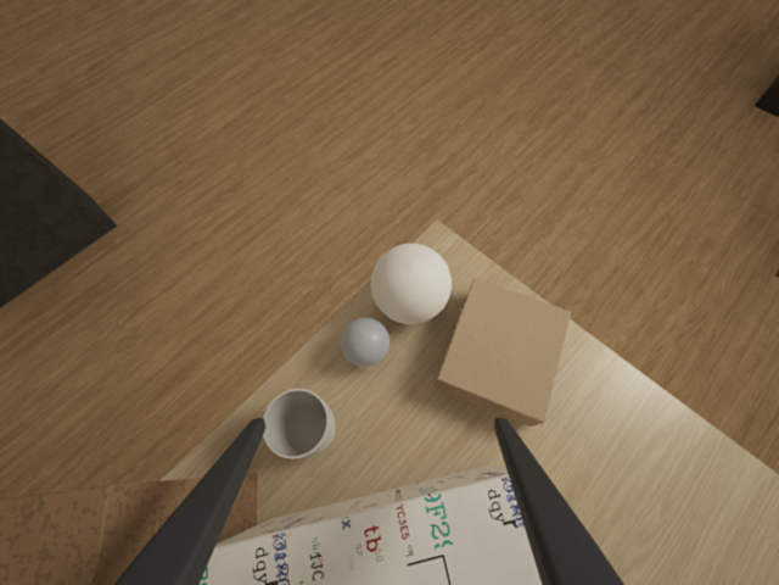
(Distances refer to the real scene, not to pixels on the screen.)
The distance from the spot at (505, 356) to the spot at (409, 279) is 95 mm.
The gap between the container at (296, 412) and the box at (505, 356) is 82 mm.
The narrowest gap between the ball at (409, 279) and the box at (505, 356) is 14 mm.
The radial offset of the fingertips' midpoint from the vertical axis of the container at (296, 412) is 62 mm.
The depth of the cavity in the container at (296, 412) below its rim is 45 mm.
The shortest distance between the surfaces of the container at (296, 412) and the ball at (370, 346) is 36 mm.
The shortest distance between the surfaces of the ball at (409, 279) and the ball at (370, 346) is 8 mm.
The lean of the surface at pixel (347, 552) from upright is 90°.
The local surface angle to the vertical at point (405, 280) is 67°.
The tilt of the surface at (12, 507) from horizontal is 0°.
